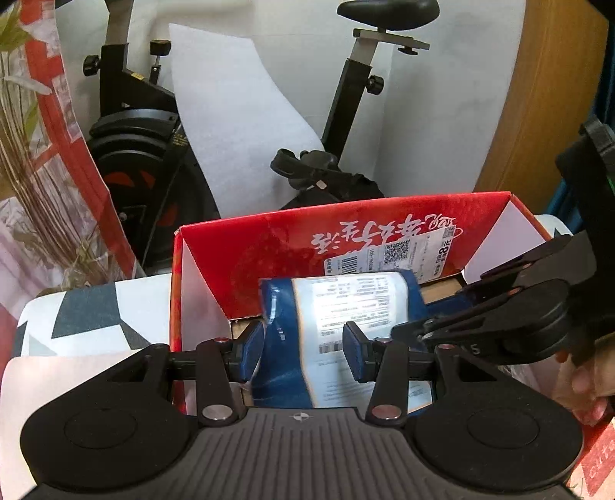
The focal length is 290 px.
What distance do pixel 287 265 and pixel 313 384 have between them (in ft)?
0.335

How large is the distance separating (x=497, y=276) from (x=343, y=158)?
40.20 inches

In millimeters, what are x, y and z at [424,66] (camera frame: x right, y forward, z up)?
(367, 665, 576)

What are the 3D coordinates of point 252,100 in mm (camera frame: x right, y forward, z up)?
(-128, 649, 403)

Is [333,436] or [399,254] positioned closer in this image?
[333,436]

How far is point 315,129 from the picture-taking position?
0.929 m

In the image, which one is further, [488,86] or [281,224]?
[488,86]

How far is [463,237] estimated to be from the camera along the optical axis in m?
0.252

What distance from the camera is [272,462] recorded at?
0.044 m

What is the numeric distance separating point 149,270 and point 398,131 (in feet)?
3.216

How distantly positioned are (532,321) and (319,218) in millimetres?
147

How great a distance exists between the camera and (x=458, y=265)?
287 millimetres

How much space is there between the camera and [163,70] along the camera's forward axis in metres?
0.497

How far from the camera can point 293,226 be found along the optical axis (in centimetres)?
19.6

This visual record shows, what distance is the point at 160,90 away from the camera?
0.517 metres

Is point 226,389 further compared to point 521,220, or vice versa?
point 521,220

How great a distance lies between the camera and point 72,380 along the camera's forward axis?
0.209 m
